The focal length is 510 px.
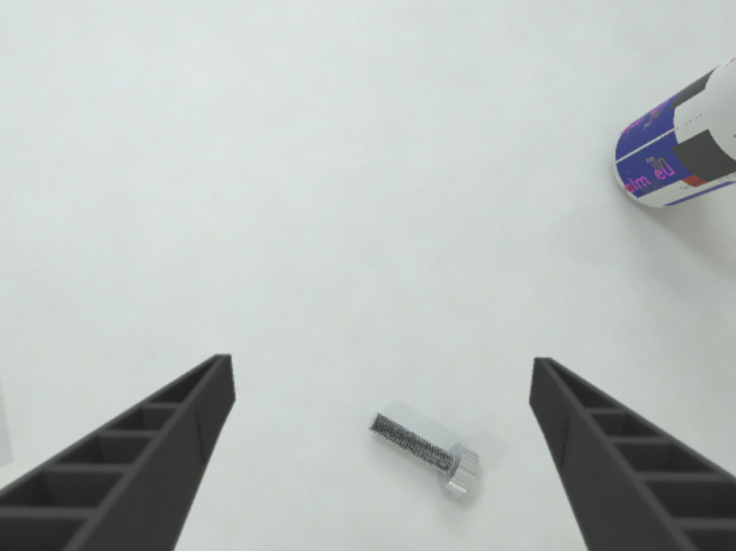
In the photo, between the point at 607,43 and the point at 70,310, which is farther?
the point at 607,43

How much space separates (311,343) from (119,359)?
3.68 inches

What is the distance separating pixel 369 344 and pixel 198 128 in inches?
5.72

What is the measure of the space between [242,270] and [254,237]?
0.060 ft

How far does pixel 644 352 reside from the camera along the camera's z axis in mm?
285

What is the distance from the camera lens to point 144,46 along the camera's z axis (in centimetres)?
27.3

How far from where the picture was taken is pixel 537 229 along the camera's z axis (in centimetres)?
28.6

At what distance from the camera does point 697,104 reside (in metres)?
0.228

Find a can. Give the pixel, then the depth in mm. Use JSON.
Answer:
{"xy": [711, 128], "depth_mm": 222}

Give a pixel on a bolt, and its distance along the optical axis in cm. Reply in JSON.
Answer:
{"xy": [449, 463], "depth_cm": 25.0}

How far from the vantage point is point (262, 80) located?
0.278 metres

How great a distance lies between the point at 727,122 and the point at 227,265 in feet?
0.774

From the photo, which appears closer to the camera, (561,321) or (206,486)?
(206,486)

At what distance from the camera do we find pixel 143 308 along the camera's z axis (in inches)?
10.11

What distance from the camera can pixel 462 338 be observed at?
0.274 m

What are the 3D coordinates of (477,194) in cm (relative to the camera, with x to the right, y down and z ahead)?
(6.1, -4.5, 28.5)

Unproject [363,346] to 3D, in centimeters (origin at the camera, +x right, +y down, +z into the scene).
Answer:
(-0.2, 3.7, 26.7)

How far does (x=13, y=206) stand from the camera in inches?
10.06
